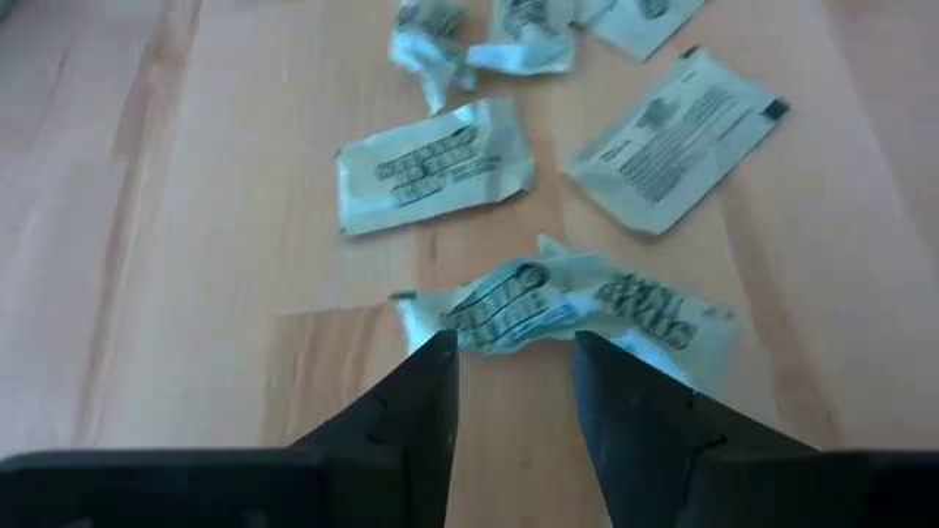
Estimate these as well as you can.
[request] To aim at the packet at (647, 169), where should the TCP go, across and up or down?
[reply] Approximately 3.9 centimetres right and 3.6 centimetres up.
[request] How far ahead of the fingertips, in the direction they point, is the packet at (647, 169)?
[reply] The packet at (647, 169) is 4.1 centimetres ahead.
